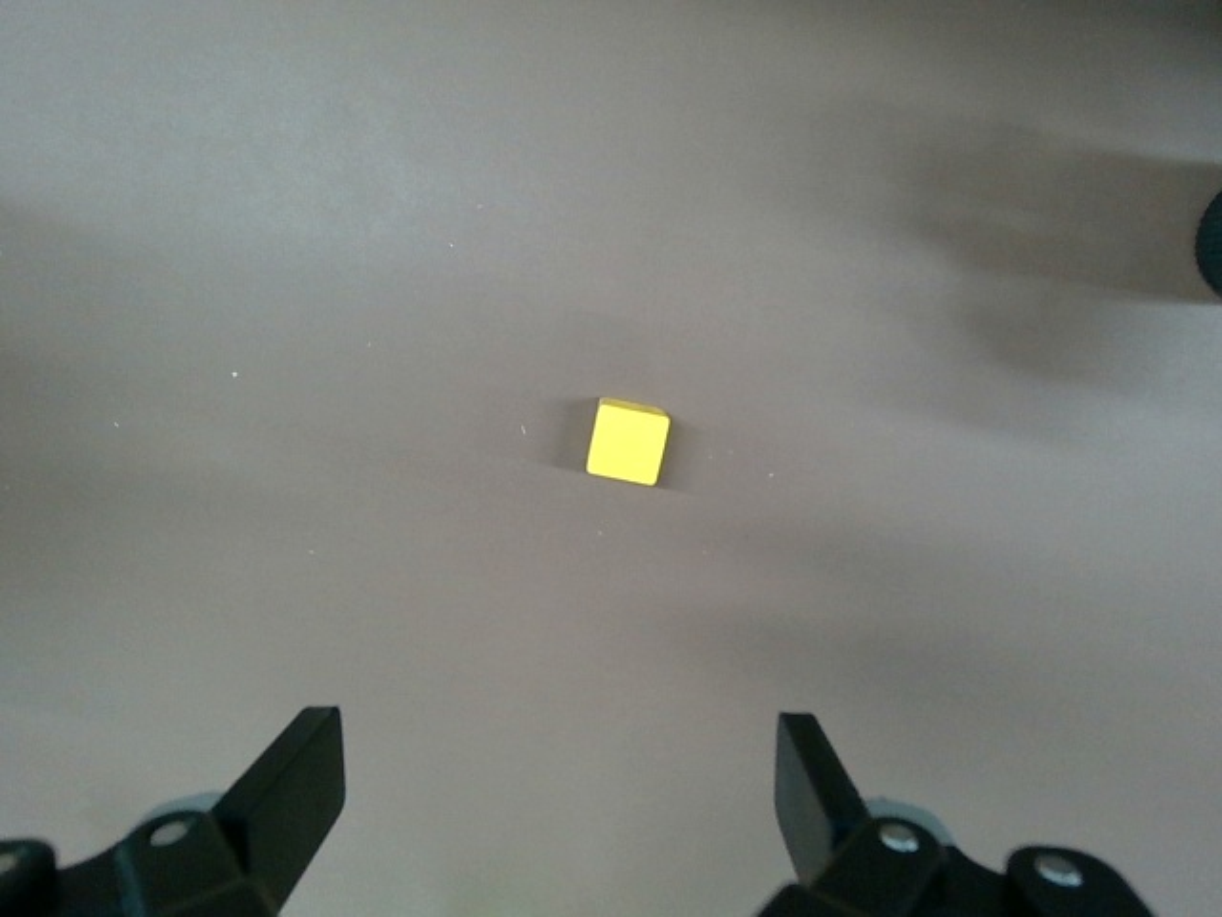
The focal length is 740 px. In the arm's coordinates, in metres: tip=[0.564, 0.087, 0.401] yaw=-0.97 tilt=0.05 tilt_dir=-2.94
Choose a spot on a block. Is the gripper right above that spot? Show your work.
Block: pixel (629, 440)
Where the gripper would land: (604, 467)
Gap right in the picture ~ 0.017 m
Gap up in the picture ~ 0.018 m
Picture right, in the arm's axes = (cos(yaw), sin(yaw)) = (cos(-0.97), sin(-0.97)) = (0.565, -0.825)
Picture up, in the arm's axes = (-sin(yaw), cos(yaw)) = (0.825, 0.565)
Move = gap right * picture right + gap up * picture up = 0.017 * (0.565, -0.825) + 0.018 * (0.825, 0.565) = (0.024, -0.004) m
New position = tip + move = (0.564, 0.087) + (0.024, -0.004) = (0.588, 0.083) m
Distance to move = sqrt(0.024**2 + (-0.004)**2) = 0.024 m
Lined up (within 0.02 m)? 0.024 >= 0.02, so no
